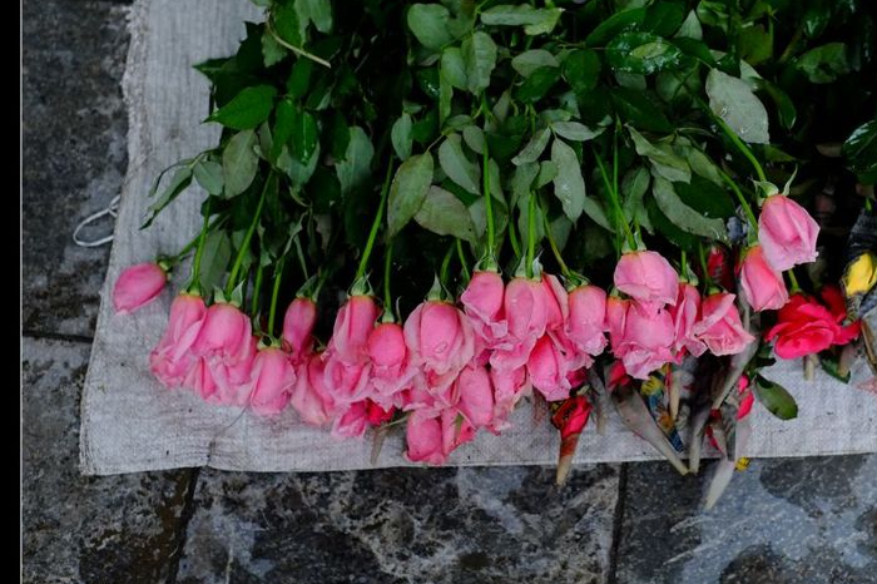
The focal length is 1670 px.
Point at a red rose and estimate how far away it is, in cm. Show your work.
Pixel: (811, 325)
Opposite edges: (766, 340), (846, 311)
Apparent span = sqrt((846 - 766)**2 + (340 - 311)**2) = 85 px
True span ~ 5.4 cm
Distance from the camera = focal length * true span / apparent span = 1670 * 5.4 / 85 = 106.1 cm
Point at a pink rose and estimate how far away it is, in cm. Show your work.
Pixel: (223, 355)
Opposite edges: (221, 404), (227, 303)
Apparent span = sqrt((227 - 221)**2 + (404 - 303)**2) = 101 px
True span ~ 6.2 cm
Distance from the camera = focal length * true span / apparent span = 1670 * 6.2 / 101 = 102.5 cm
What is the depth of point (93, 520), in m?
1.201
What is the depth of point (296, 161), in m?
1.055
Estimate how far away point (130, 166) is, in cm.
122.8
